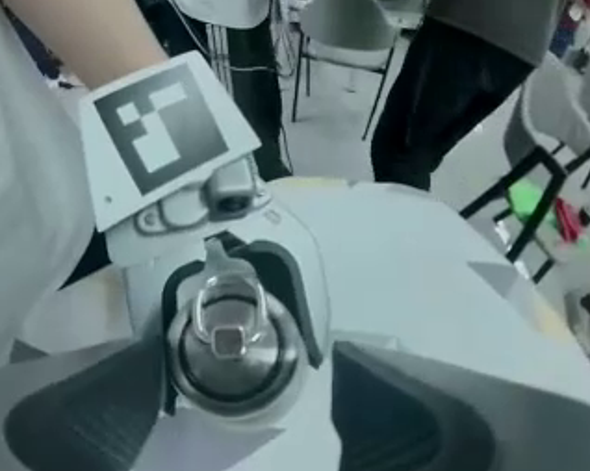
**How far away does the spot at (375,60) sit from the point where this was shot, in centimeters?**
116.2 centimeters.

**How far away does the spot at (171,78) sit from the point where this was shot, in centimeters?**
9.1 centimeters.

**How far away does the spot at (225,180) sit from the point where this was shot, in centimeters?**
11.2 centimeters.

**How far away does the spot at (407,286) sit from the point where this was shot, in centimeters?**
26.8 centimeters.

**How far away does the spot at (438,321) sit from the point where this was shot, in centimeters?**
25.0 centimeters.

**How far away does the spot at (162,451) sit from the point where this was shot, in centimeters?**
17.2 centimeters.

